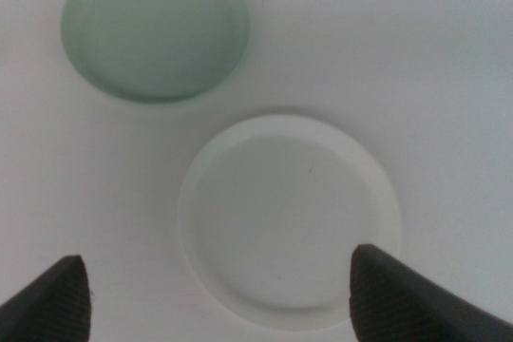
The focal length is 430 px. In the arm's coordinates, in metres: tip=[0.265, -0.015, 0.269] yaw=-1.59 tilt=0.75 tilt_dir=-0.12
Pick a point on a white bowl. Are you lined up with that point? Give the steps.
White bowl: at (290, 218)
Where the gripper would land if it went straight down: (192, 322)
Gap right in the picture ≈ 0.088 m
Gap up in the picture ≈ 0.086 m
Picture right, in the arm's axes = (cos(yaw), sin(yaw)) = (cos(-1.59), sin(-1.59)) = (-0.019, -1.000)
Picture up, in the arm's axes = (-sin(yaw), cos(yaw)) = (1.000, -0.019)
Move = gap right × picture right + gap up × picture up = 0.088 × (-0.019, -1.000) + 0.086 × (1.000, -0.019) = (0.084, -0.090) m
Goal = tip + move = (0.265, -0.015) + (0.084, -0.090) = (0.349, -0.105) m
Length of the move = √(0.084² + (-0.090)²) = 0.123 m
Lined up (within 0.02 m)? 0.123 ≥ 0.02, so no
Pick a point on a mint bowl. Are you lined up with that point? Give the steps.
Mint bowl: at (154, 43)
Where the gripper would land if it went straight down: (192, 322)
Gap right in the picture ≈ -0.036 m
Gap up in the picture ≈ 0.274 m
Picture right, in the arm's axes = (cos(yaw), sin(yaw)) = (cos(-1.59), sin(-1.59)) = (-0.019, -1.000)
Picture up, in the arm's axes = (-sin(yaw), cos(yaw)) = (1.000, -0.019)
Move = gap right × picture right + gap up × picture up = -0.036 × (-0.019, -1.000) + 0.274 × (1.000, -0.019) = (0.275, 0.031) m
Goal = tip + move = (0.265, -0.015) + (0.275, 0.031) = (0.540, 0.016) m
Length of the move = √(0.275² + 0.031²) = 0.277 m
Lined up (within 0.02 m)? 0.277 ≥ 0.02, so no
